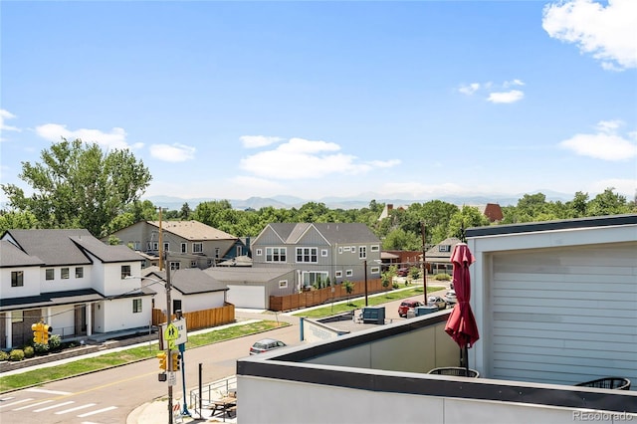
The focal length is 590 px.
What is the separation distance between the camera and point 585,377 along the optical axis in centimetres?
1045

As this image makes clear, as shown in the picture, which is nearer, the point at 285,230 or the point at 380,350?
the point at 380,350

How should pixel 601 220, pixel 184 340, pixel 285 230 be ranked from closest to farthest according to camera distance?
pixel 601 220, pixel 184 340, pixel 285 230

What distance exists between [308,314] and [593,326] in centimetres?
4457

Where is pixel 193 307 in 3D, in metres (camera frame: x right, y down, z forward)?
(-10.18, 7.74, 47.66)

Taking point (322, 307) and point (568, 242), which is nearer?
point (568, 242)

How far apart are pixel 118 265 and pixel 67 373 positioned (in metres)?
11.7

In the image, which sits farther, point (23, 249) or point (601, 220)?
point (23, 249)

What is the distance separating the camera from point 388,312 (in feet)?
179

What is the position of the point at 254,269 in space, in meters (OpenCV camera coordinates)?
(-6.86, 6.12, 62.53)

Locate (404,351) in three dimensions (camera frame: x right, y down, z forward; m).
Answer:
(1.72, 2.79, 11.66)

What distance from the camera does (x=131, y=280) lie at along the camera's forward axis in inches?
1753

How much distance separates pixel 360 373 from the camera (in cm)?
814

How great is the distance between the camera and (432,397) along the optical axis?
773 cm

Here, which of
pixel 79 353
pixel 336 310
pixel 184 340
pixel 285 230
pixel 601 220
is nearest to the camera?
pixel 601 220

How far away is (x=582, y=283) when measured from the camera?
34.5 ft

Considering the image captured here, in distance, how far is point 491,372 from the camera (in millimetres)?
11242

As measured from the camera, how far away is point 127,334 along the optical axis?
4228 cm

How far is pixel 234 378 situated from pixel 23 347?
556 inches

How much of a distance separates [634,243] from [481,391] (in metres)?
4.57

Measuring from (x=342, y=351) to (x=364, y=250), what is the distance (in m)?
63.1

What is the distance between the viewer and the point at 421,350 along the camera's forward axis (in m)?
12.3

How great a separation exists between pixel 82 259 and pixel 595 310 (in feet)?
130
